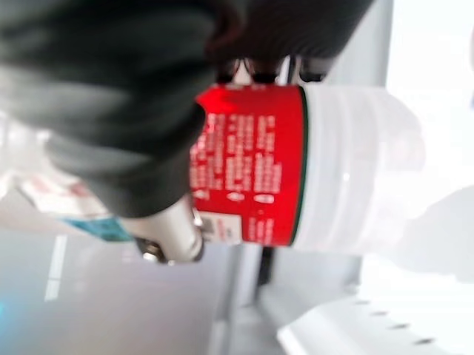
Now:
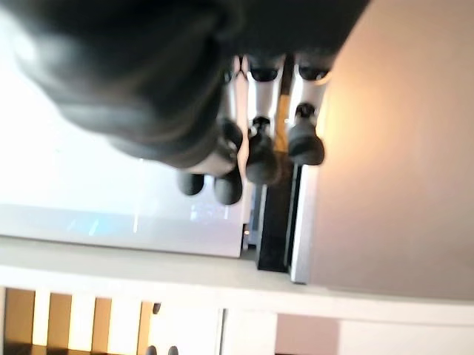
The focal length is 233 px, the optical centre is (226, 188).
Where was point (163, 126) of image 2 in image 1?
on the gripper
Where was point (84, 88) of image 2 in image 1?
moved
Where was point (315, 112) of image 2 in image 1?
moved
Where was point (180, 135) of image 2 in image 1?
on the gripper
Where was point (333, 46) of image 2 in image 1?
on the gripper
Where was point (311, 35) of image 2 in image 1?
on the gripper
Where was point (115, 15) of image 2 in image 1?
on the gripper
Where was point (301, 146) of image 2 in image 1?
moved
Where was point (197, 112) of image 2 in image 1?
on the gripper
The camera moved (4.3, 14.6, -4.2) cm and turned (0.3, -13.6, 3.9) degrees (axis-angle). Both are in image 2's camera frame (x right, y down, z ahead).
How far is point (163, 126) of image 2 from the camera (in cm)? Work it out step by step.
In image 1: it moves with the camera, so can't triangulate
Depth by eye ≈ 5.7 cm
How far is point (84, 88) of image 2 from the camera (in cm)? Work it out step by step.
In image 1: it moved, so can't triangulate
Depth by eye ≈ 4.4 cm
